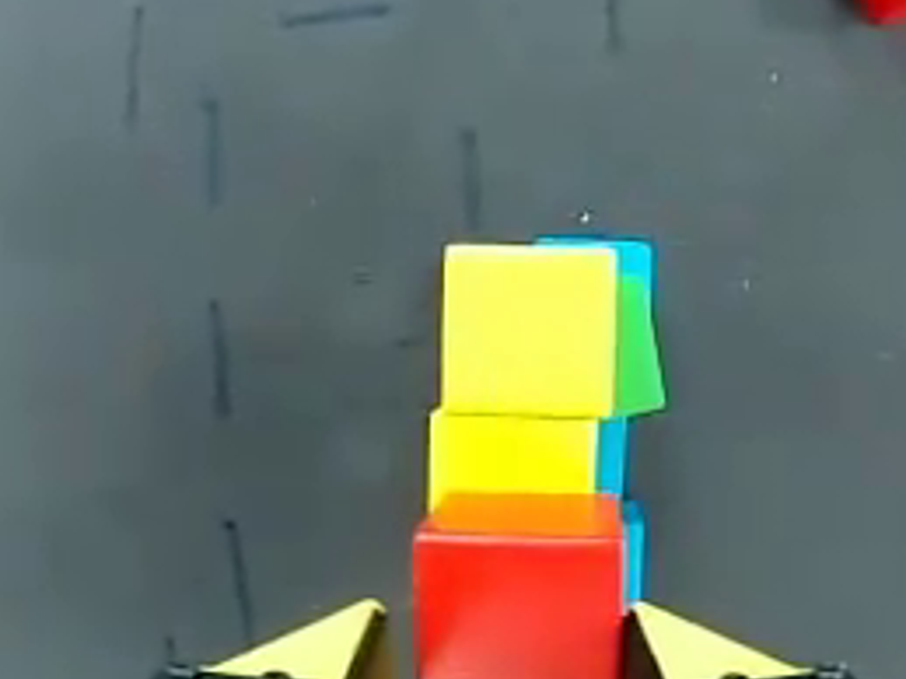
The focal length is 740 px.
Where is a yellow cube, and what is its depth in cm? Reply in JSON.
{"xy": [526, 344], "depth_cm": 13.0}
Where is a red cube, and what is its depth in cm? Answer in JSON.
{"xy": [519, 572], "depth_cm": 9.9}
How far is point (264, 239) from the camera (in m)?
0.222
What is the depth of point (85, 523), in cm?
22.8
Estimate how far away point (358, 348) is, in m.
0.221
